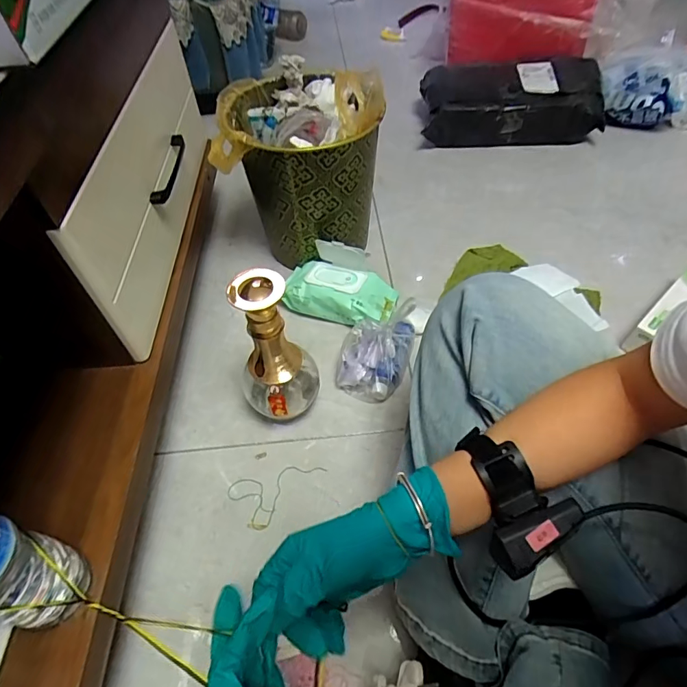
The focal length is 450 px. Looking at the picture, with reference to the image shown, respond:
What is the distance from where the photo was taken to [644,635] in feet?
1.238

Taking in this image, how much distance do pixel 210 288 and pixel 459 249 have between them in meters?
0.464

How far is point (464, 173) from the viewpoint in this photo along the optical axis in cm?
101.8

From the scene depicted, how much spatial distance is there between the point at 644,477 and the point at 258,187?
617mm

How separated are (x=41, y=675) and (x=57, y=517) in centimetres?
13.0

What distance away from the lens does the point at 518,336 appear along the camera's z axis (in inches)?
16.05

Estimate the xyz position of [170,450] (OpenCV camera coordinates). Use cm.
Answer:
(-24.0, 14.8, 62.9)

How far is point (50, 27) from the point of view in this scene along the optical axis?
1.074 feet

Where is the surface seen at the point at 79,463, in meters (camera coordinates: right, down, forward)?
(-0.276, 0.126, 0.476)

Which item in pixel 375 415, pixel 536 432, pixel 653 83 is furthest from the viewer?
pixel 653 83

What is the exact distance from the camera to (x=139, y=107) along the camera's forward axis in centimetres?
61.4

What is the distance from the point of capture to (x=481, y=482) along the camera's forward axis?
339 millimetres

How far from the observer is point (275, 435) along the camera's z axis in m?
0.638

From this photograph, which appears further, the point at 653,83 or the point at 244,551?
the point at 653,83

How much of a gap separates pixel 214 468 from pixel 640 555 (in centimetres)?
47.9

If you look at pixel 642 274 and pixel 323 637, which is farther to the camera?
pixel 642 274

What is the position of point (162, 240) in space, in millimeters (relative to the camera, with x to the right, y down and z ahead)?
(-250, -143, 628)

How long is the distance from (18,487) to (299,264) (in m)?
0.526

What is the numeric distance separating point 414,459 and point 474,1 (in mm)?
1169

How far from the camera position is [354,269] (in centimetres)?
76.3

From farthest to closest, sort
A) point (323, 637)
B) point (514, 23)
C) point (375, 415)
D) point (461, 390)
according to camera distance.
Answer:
point (514, 23) > point (375, 415) > point (461, 390) > point (323, 637)

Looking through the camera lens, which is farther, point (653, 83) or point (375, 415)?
point (653, 83)

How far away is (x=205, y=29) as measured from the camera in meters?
1.043
